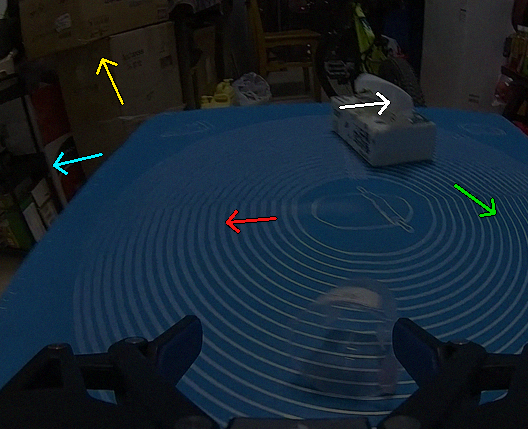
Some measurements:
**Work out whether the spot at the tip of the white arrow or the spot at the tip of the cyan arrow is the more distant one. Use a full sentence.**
For the spot at the tip of the white arrow versus the spot at the tip of the cyan arrow, the deeper object is the spot at the tip of the cyan arrow.

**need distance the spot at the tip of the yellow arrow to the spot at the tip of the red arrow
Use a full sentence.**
The spot at the tip of the yellow arrow and the spot at the tip of the red arrow are 82.1 centimeters apart.

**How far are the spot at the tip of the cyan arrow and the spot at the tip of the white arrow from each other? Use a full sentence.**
The 3D distance between the spot at the tip of the cyan arrow and the spot at the tip of the white arrow comes to 106.0 centimeters.

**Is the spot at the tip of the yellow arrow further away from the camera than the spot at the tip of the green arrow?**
yes

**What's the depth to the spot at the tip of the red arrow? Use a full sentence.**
Looking through the camera, the spot at the tip of the red arrow is about 32.5 centimeters away.

